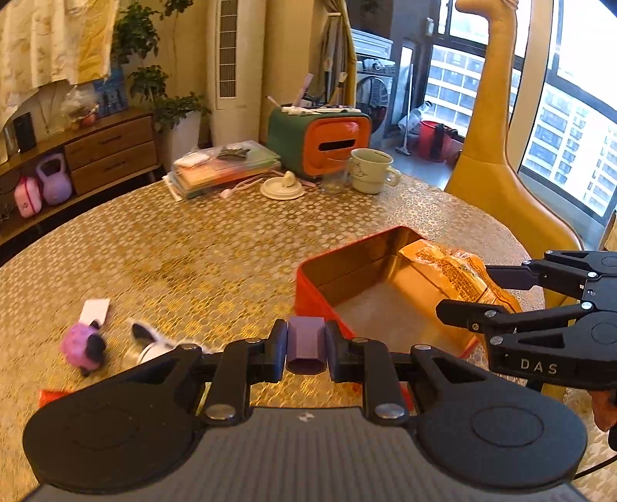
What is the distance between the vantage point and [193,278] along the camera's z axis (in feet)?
1.209

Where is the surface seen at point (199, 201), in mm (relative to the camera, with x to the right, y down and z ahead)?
(-201, -105, 516)

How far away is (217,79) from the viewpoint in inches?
55.23

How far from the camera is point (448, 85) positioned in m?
2.234

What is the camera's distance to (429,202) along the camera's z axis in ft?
1.901

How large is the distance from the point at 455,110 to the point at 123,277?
9.928 feet

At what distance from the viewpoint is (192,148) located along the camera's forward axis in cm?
155.4

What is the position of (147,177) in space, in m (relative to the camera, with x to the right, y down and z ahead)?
(-0.893, -0.453, 1.422)

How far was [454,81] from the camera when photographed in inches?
85.34

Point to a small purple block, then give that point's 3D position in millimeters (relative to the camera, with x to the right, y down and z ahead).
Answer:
(306,343), at (0, 40, 131)

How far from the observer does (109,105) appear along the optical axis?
48.57 inches

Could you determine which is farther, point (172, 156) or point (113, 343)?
point (172, 156)

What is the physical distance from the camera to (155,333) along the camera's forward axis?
0.842 ft

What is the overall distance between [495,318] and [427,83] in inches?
120.44

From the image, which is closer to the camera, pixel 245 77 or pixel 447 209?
pixel 447 209

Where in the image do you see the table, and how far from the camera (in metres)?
[216,247], 0.420 metres

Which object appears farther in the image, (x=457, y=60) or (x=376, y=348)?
(x=457, y=60)

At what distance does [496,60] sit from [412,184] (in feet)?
2.070

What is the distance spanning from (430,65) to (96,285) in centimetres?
313.0

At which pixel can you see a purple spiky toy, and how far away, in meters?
(83, 347), 0.223 meters
